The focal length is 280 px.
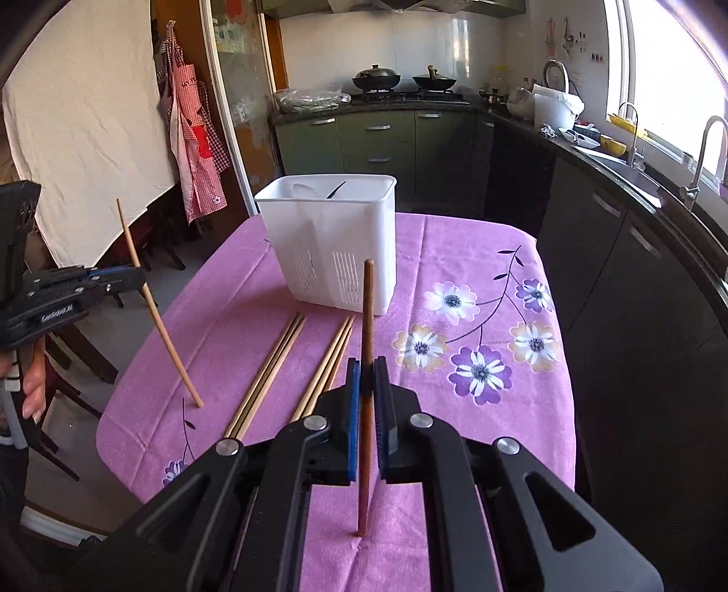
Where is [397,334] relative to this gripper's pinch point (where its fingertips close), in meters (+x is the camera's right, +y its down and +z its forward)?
(0.041, 0.002, 0.196)

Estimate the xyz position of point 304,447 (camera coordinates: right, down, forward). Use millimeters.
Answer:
(-16, 41, 70)

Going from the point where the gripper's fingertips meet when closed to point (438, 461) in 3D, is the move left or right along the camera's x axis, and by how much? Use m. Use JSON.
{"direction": "right", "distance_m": 0.018}

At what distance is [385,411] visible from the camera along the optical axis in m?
0.083

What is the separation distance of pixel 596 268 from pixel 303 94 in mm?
1806

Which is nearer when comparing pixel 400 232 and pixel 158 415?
pixel 158 415

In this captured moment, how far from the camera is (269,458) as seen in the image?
6.3 cm

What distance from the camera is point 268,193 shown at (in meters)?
0.287

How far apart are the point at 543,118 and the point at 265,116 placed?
1.543 metres

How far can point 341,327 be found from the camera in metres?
0.339

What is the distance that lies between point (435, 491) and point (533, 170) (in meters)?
1.279

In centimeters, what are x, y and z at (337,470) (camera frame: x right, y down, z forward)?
(-0.6, 4.5, 6.5)

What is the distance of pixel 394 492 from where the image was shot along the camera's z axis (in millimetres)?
202

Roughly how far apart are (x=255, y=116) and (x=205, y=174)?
524 mm

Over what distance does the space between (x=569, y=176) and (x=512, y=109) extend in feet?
2.350

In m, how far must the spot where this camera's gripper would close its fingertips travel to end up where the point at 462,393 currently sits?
0.179

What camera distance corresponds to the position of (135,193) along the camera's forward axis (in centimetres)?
79.5

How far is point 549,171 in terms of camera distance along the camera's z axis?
2.674 ft

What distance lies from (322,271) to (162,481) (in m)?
0.317

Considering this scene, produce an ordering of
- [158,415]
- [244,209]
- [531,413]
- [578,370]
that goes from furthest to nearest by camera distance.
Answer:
[244,209] → [578,370] → [158,415] → [531,413]

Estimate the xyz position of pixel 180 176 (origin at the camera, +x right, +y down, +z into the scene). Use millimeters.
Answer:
(-835, -573, 1003)

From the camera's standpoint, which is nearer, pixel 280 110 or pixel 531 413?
pixel 531 413

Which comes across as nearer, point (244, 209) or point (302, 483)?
point (302, 483)

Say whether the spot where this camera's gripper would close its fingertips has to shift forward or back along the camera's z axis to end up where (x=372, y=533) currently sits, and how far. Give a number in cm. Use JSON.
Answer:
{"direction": "forward", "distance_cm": 4.8}

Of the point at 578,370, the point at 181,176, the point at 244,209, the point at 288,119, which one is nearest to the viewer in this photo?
the point at 578,370

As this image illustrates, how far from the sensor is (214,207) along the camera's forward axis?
115.1 cm

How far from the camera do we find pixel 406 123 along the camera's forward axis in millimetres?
1465
